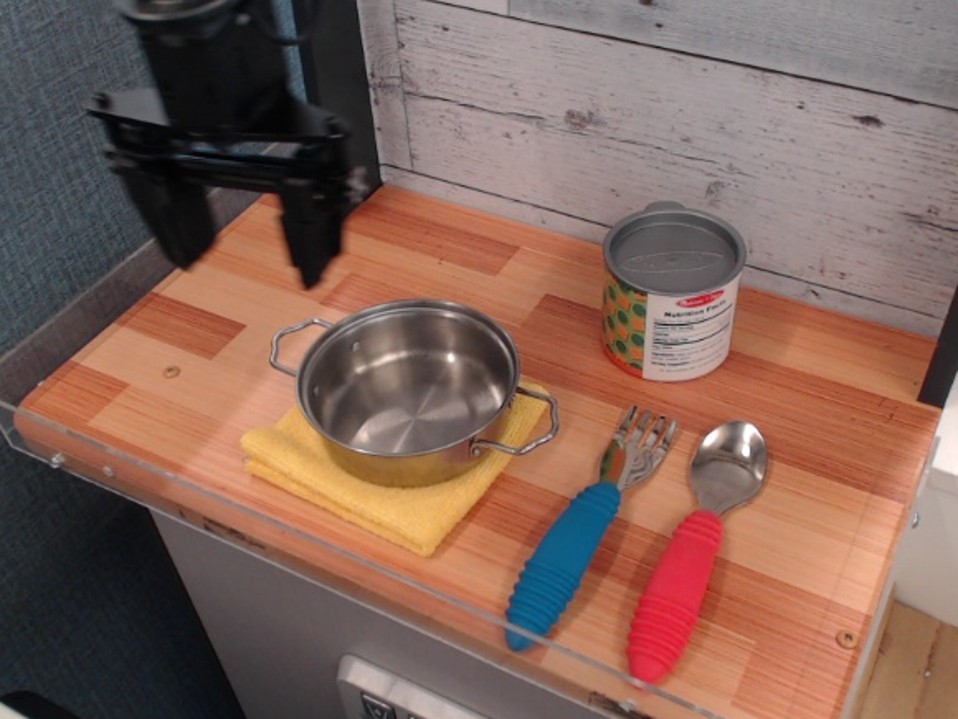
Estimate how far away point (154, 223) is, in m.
0.39
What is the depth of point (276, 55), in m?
0.37
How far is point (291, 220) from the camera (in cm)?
36.6
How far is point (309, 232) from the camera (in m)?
0.37
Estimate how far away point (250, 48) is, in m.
0.35
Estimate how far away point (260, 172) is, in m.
0.37
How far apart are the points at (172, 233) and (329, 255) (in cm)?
6.0
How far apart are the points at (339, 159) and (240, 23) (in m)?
0.05
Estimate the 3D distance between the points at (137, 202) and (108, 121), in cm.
3.1
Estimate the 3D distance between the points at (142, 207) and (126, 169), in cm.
1.7
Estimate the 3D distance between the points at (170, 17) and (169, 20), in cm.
0.1
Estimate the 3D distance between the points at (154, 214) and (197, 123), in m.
0.05
